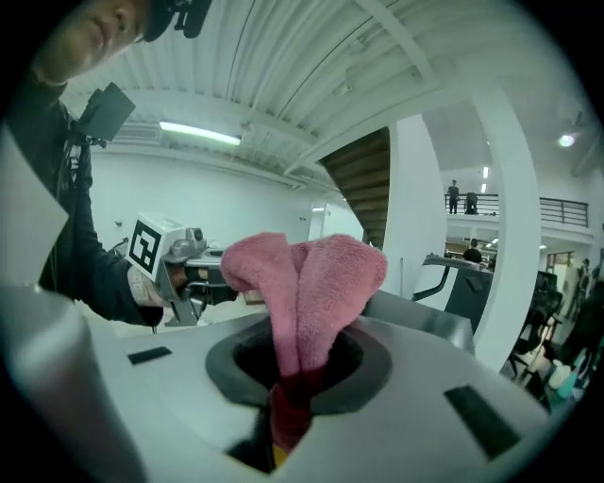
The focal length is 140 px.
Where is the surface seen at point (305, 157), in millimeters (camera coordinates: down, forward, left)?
(-1432, 2300, -111)

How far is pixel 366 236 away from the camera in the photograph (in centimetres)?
351.5

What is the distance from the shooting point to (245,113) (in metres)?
1.519

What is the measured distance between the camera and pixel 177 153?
2.151 meters

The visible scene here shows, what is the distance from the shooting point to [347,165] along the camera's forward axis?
235.9 centimetres

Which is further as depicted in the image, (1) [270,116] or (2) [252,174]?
(2) [252,174]

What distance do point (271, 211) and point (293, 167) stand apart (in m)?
1.346

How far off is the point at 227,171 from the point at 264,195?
3.519 feet

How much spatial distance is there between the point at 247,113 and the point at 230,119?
1.277 ft

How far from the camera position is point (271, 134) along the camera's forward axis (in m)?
2.091

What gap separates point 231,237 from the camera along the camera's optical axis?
10.415 ft

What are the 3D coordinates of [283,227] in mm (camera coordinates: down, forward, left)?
(-295, 3843, 418)

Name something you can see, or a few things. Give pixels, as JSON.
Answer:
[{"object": "cloth", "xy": [305, 289]}]

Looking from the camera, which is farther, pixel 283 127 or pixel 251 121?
pixel 283 127

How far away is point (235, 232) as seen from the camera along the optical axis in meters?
3.217

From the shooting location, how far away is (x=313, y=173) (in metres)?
3.127

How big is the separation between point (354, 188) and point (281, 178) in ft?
5.492

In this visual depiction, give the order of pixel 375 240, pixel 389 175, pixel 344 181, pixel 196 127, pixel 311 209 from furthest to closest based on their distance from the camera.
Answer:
pixel 311 209, pixel 375 240, pixel 344 181, pixel 389 175, pixel 196 127
